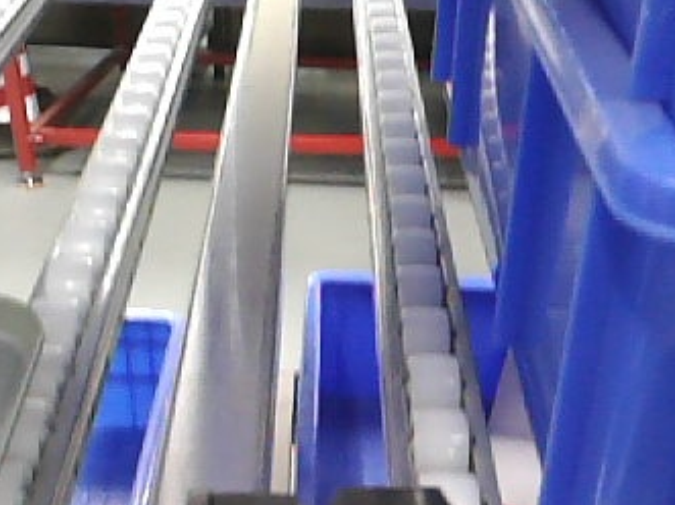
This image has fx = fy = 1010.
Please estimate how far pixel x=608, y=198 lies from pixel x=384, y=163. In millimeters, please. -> 423 mm
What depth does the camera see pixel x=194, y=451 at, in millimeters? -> 396 mm
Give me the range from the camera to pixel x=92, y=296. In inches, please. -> 19.1 in
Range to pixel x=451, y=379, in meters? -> 0.439 m
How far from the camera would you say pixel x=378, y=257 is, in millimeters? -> 554 mm
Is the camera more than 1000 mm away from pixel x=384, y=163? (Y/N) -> N
